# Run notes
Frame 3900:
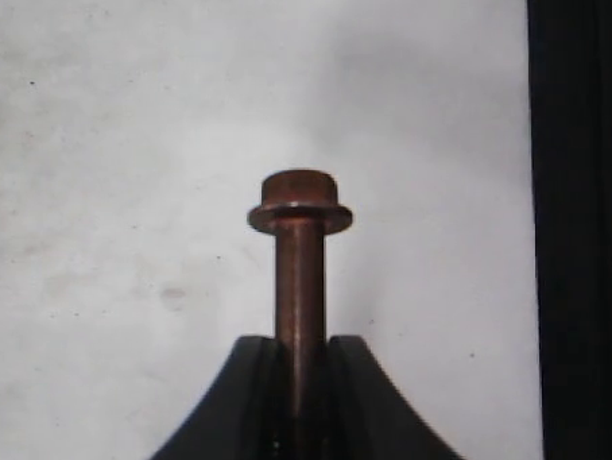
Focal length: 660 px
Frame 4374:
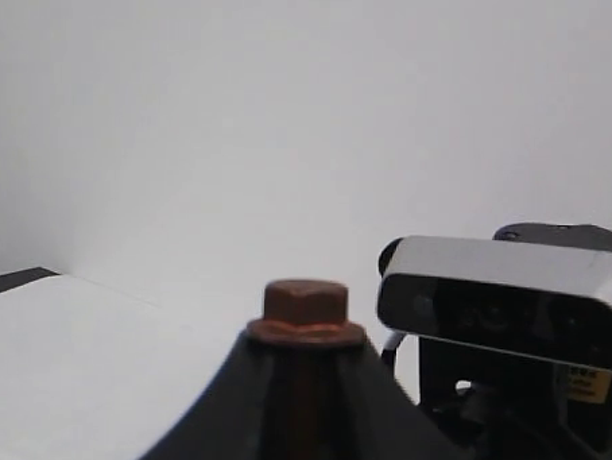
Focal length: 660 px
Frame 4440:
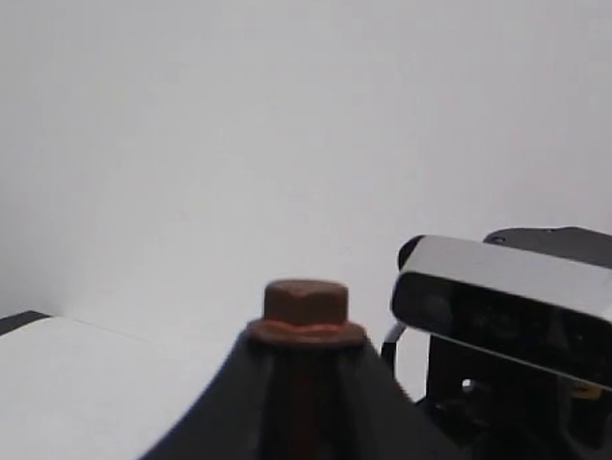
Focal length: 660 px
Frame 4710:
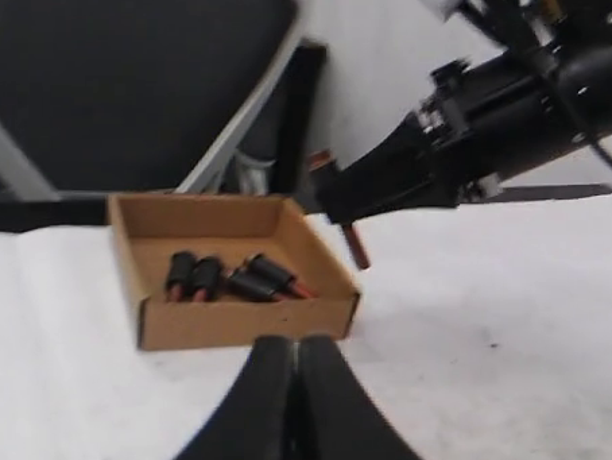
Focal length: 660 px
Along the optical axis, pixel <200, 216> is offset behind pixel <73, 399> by 0.18 m.
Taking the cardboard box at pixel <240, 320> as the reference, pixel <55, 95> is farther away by 0.30 m.
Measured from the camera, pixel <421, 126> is 0.34 m away.
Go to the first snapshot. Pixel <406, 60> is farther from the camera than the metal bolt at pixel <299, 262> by 0.15 m.
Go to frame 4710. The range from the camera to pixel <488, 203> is 0.77 m.
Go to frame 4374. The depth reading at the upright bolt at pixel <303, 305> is 0.11 m.
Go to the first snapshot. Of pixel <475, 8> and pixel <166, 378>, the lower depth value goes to pixel <166, 378>.
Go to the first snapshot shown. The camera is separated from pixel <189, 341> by 0.22 m.
